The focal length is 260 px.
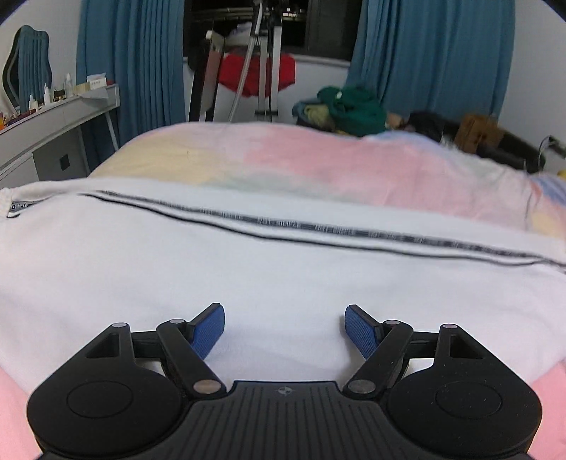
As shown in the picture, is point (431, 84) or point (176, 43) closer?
point (176, 43)

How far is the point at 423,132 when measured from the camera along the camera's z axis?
1.314 m

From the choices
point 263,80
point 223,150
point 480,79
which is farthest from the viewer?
point 480,79

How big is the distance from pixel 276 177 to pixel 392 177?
0.753ft

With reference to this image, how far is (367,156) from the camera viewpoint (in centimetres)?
52.8

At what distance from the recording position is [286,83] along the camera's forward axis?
125.4 centimetres

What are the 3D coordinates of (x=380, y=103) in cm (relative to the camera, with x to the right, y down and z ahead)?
(66.6, -102.2, 159.9)

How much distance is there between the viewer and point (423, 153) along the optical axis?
1.820ft

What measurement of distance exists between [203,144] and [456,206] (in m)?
0.494

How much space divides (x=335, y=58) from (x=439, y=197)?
1.579 metres

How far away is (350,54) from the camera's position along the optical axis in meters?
1.512

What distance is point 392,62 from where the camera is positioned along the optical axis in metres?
1.396

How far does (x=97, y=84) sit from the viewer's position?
1.169m

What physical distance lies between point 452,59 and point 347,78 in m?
0.908

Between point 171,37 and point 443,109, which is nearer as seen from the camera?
point 171,37

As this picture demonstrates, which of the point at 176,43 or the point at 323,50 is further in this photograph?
the point at 323,50

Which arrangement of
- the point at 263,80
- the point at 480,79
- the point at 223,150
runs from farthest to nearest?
1. the point at 480,79
2. the point at 263,80
3. the point at 223,150

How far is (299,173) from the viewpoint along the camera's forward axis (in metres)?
0.447

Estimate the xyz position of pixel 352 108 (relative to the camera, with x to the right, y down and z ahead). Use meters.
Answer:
(0.361, -0.765, 1.295)

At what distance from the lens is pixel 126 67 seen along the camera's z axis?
129.0 centimetres

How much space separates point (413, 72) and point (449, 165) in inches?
58.05

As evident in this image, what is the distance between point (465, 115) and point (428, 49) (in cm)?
57.4

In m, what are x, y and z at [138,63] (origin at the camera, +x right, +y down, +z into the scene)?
(-1.038, -1.286, 1.301)
